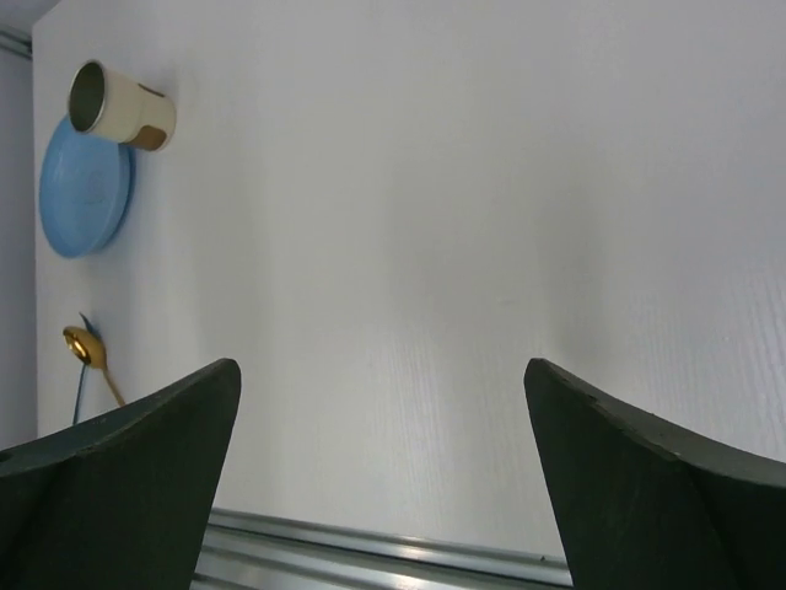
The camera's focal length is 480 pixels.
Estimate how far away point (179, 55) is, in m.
0.54
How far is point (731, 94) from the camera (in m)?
0.27
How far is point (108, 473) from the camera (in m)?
0.08
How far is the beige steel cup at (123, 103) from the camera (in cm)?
50.2
